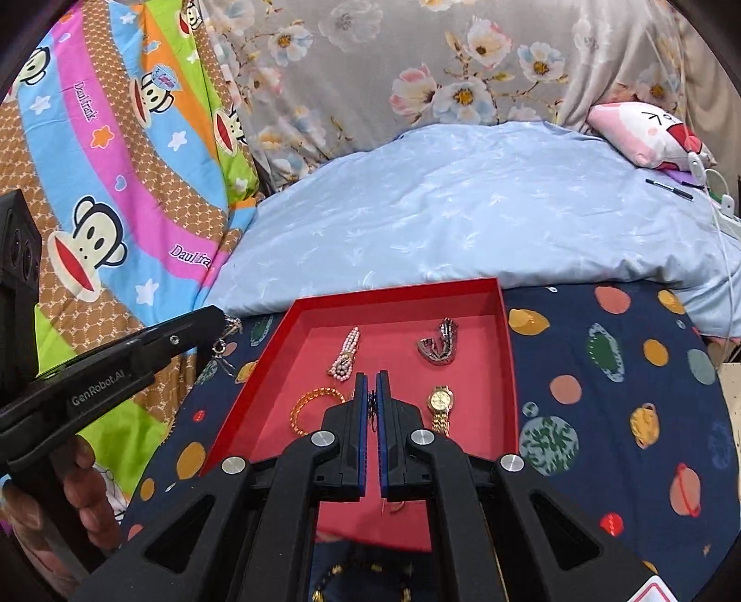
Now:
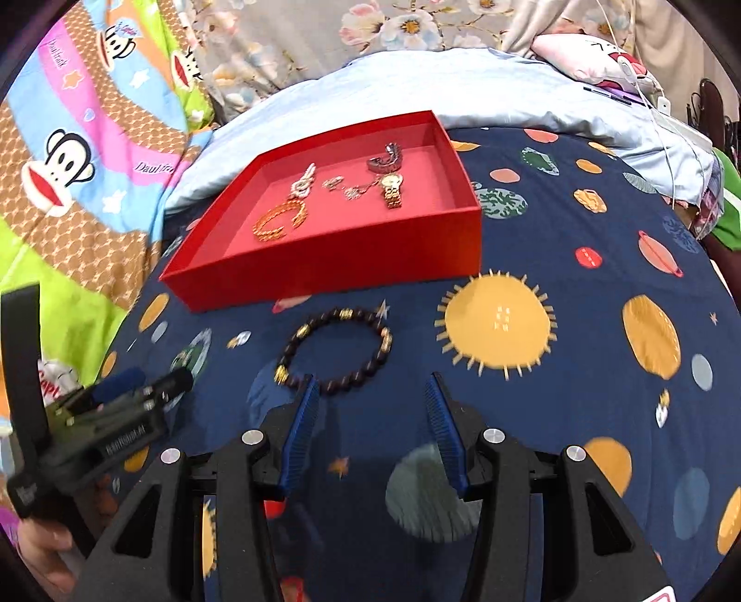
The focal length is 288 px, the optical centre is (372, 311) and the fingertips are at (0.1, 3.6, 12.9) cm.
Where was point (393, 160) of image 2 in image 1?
[447, 354]
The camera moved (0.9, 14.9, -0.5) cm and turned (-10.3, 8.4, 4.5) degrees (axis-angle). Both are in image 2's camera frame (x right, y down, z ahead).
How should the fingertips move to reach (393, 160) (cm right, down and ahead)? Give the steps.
Same point in image 1: (447, 354)
Lens distortion: too large to triangulate
Depth ≈ 28.0 cm
Right of the camera ≈ 2.3 cm
Down from the camera ≈ -16.3 cm
From the fingertips = (right, down, depth) - fingertips = (2.3, -16.3, 28.0) - (0.1, 3.6, 12.9) = (2.2, -19.9, 15.1) cm
Between the fingers? no
